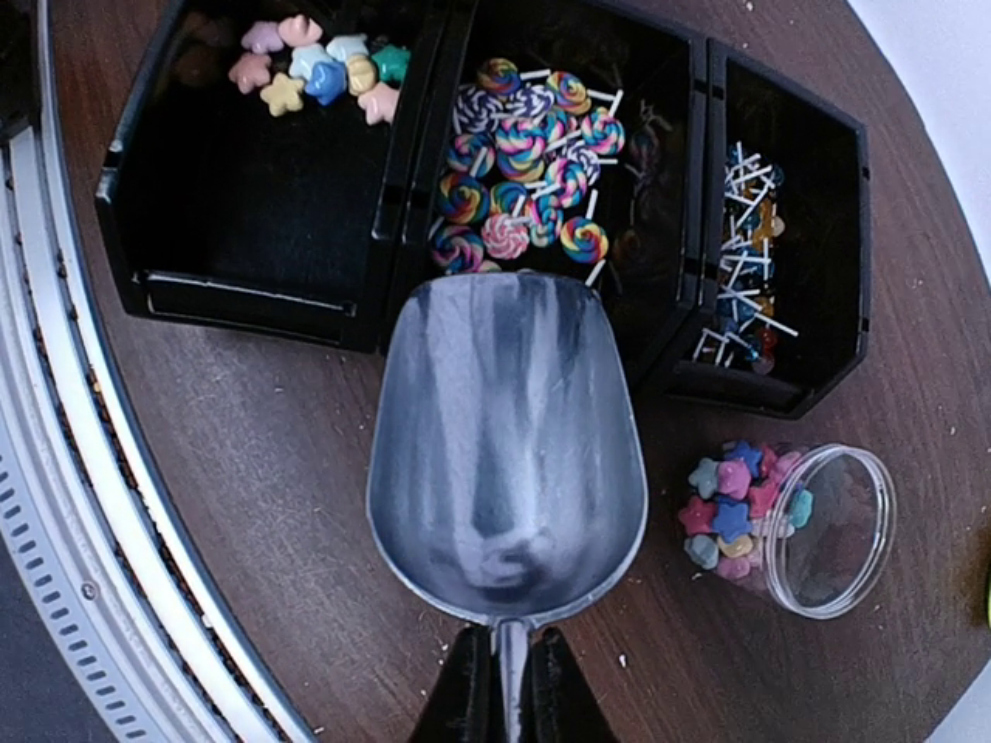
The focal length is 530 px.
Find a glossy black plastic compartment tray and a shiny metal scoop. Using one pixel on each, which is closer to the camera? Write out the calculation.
Glossy black plastic compartment tray: at (245, 217), depth ≈ 23.2 cm
Shiny metal scoop: at (507, 483), depth ≈ 11.1 cm
Depths: 11.1 < 23.2
Answer: shiny metal scoop
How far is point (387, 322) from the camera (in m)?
0.209
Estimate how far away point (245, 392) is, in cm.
25.1
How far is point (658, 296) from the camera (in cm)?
22.3
